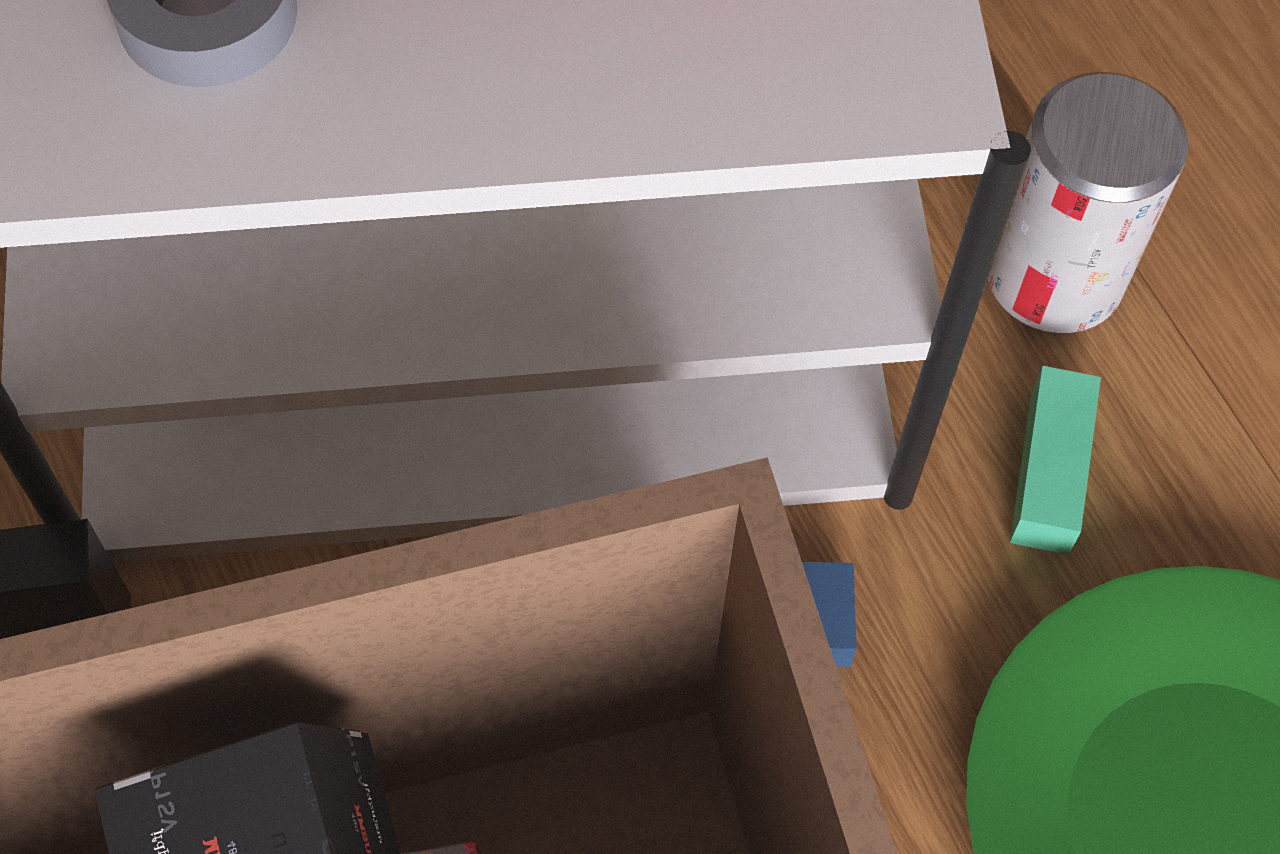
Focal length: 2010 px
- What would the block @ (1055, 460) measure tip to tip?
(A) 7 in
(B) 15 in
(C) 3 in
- C
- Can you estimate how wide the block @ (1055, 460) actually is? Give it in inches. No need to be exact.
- 1 in
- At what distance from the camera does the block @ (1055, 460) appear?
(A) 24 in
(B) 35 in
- B
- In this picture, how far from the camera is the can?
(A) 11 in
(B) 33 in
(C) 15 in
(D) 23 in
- B
